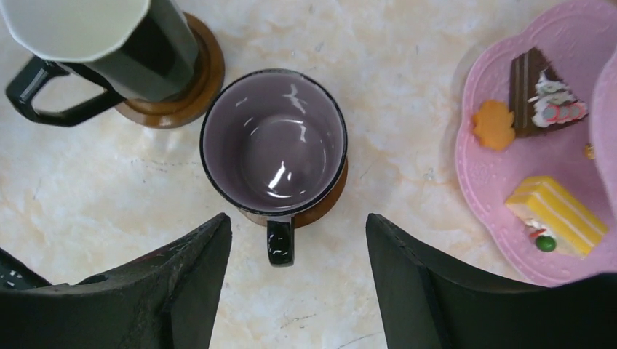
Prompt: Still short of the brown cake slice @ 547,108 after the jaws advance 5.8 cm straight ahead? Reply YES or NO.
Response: YES

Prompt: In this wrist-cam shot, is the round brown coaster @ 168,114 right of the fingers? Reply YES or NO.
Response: NO

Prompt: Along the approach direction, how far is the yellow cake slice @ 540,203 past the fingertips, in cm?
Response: 6.3

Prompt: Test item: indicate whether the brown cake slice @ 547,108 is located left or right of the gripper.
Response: right

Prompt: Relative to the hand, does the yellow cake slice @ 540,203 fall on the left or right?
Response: right

